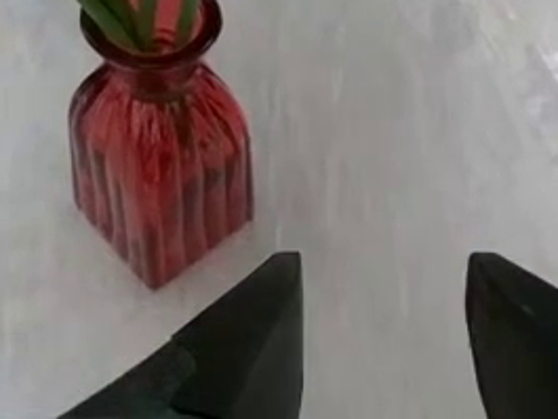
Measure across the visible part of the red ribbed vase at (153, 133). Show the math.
Actual size ≈ 5.7 cm
Edges: (72, 154), (244, 111)
Size in pixels = √((244 − 72)² + (154 − 111)²) = 177 px
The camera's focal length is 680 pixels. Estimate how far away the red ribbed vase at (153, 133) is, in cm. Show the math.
Distance = focal length × actual size / size in pixels = 680 × 5.7 / 177 = 21.9 cm
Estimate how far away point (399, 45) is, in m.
0.345
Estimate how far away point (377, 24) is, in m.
0.349
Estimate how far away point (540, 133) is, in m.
0.331
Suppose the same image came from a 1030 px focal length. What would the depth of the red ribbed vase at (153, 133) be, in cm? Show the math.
Distance = focal length × actual size / size in pixels = 1030 × 5.7 / 177 = 33.2 cm
